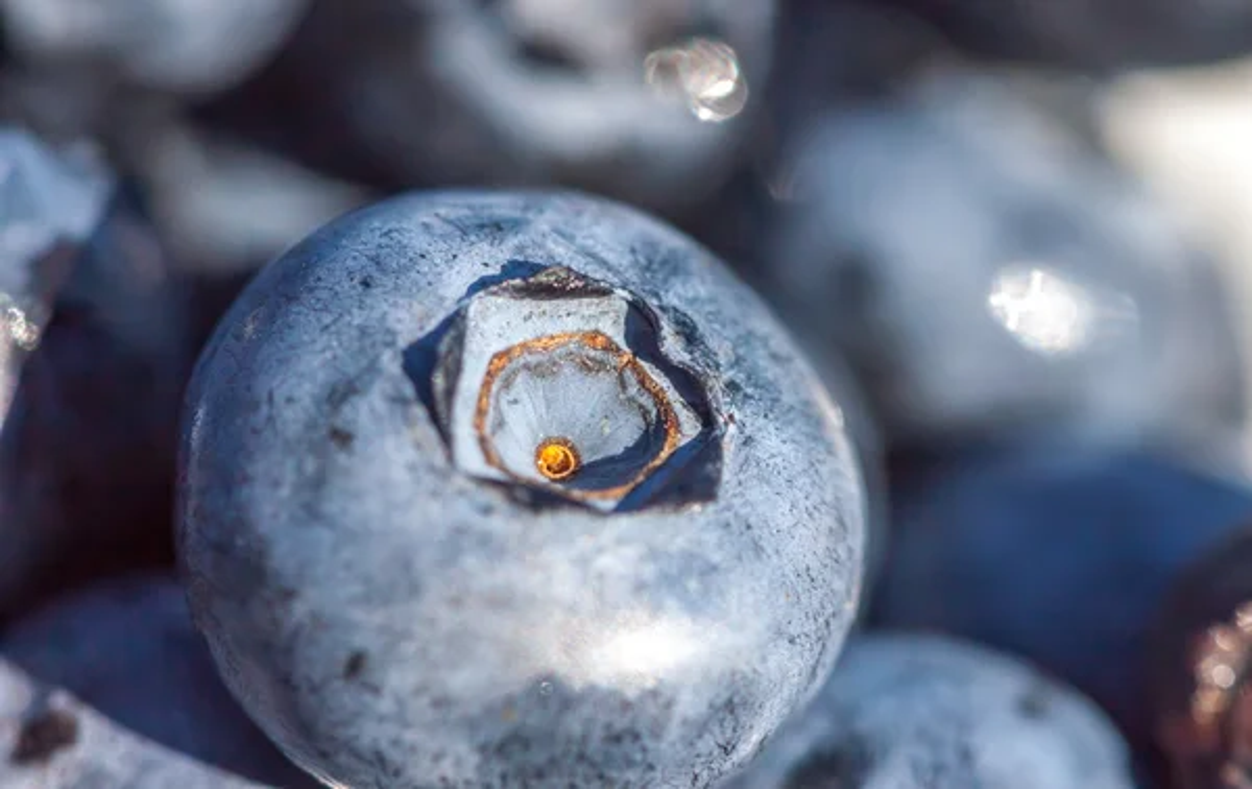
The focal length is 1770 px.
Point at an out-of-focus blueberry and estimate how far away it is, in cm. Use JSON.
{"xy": [1002, 278], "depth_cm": 4.8}
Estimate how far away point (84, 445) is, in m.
0.038
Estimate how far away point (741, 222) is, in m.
0.050
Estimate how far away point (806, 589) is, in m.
0.032
